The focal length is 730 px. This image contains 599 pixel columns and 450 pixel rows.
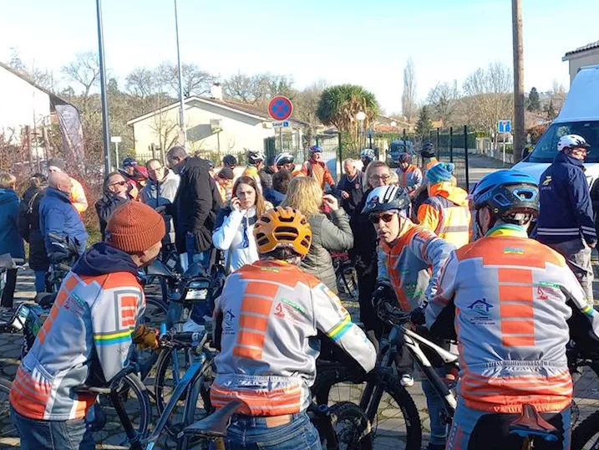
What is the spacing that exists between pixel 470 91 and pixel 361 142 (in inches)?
950

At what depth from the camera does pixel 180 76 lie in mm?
25948

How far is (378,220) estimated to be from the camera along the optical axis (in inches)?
175

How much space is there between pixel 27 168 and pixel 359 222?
12082 mm

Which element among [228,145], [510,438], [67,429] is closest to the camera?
[510,438]

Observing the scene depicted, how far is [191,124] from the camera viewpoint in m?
44.5

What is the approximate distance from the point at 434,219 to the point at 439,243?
49.3 inches

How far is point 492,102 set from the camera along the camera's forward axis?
47482 mm

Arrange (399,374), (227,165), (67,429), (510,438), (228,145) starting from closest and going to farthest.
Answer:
(510,438)
(67,429)
(399,374)
(227,165)
(228,145)

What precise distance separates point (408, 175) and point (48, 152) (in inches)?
424

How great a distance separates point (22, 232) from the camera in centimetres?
823

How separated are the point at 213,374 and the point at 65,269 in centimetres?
332

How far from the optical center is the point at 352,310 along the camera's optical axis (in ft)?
27.9

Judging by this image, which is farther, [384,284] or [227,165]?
[227,165]

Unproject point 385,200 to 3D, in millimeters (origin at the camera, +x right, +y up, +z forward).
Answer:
(524, 150, 4433)

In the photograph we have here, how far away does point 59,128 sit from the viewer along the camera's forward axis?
60.3 ft

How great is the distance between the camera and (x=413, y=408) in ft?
13.3

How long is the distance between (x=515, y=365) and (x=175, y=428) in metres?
2.06

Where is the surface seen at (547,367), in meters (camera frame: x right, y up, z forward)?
(0.89, -0.51, 2.59)

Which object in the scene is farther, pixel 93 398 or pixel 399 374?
pixel 399 374

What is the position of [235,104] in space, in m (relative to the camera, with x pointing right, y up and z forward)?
(-3.94, 7.39, 45.34)

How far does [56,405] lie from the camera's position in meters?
3.10

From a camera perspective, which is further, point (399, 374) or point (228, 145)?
point (228, 145)
